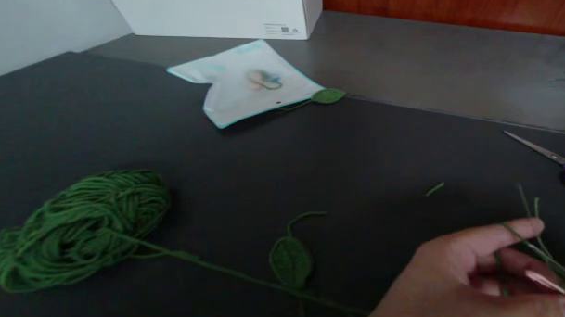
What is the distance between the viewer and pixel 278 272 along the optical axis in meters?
0.268

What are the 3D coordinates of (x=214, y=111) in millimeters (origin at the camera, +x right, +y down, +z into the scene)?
(-83, -79, 397)

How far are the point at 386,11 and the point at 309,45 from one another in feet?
0.871

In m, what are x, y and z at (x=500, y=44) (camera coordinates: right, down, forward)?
(0.436, -0.295, 0.463)

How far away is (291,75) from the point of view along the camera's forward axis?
44.5cm

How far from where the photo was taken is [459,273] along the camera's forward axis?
0.167 m

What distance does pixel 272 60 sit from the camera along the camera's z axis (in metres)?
0.452

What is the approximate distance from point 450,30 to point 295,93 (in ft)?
1.465

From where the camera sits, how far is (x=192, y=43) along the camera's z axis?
58.1 cm

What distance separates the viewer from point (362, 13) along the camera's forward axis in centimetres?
63.9

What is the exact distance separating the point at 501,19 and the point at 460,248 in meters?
0.662

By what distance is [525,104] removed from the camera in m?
0.329

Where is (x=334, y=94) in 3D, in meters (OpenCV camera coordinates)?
(0.067, -0.114, 0.399)

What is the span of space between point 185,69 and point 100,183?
210 mm

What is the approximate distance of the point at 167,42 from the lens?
0.585 m

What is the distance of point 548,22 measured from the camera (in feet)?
1.425
